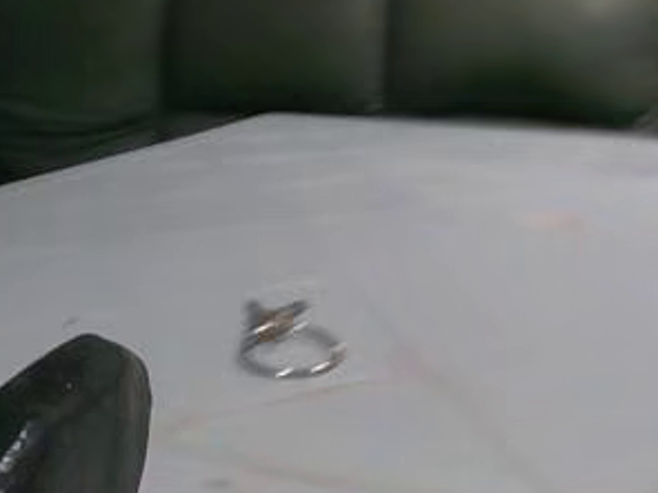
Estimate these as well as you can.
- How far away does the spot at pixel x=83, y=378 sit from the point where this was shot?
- 0.086 meters
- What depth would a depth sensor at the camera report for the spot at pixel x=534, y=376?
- 0.344 meters
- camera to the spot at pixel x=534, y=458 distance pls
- 0.279 meters
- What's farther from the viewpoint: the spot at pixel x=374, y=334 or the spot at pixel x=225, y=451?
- the spot at pixel x=374, y=334
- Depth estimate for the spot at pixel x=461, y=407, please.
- 0.318 meters
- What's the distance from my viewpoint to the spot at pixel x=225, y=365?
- 0.352 meters
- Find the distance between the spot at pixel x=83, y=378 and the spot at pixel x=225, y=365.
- 0.269 meters
